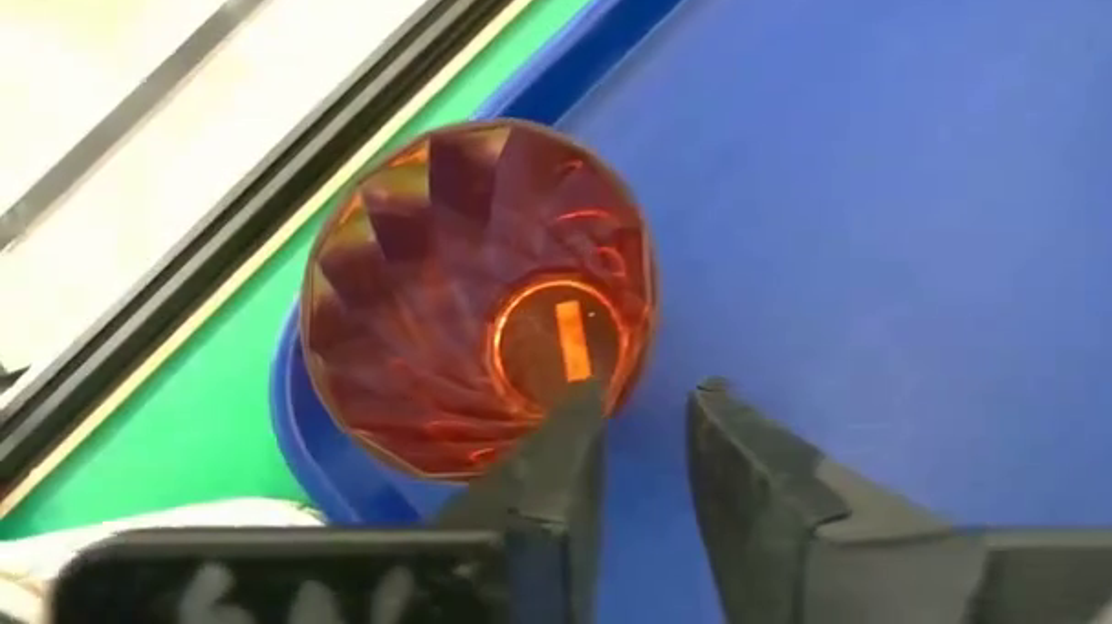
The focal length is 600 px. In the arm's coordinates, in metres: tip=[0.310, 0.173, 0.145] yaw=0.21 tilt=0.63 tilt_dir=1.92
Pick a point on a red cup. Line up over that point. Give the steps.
Red cup: at (480, 322)
Spot straight below the gripper: (654, 439)
Error right in the picture ~ -0.048 m
Error up in the picture ~ 0.030 m
Picture right, in the arm's axes = (cos(yaw), sin(yaw)) = (cos(0.21), sin(0.21)) = (0.978, 0.208)
Picture up, in the arm's axes = (-sin(yaw), cos(yaw)) = (-0.208, 0.978)
Move = error right * picture right + error up * picture up = -0.048 * (0.978, 0.208) + 0.030 * (-0.208, 0.978) = (-0.053, 0.019) m
Goal = tip + move = (0.310, 0.173) + (-0.053, 0.019) = (0.257, 0.192) m
Length of the move = sqrt((-0.053)**2 + 0.019**2) = 0.056 m
Lined up before moving (within 0.02 m)? 0.056 >= 0.02, so no
